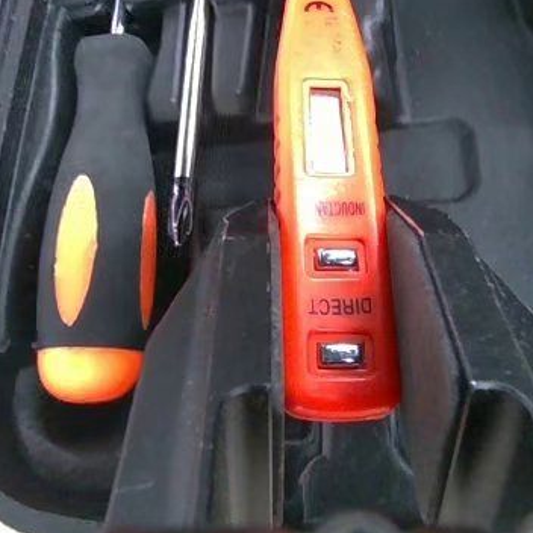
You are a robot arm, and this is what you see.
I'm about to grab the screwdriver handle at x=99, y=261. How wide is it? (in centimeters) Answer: 2.2 centimeters.
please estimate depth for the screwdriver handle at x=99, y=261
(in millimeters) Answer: 122 millimeters.
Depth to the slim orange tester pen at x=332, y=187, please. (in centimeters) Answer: 9.3 centimeters.
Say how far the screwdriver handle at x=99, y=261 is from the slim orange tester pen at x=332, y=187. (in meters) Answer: 0.056 meters.
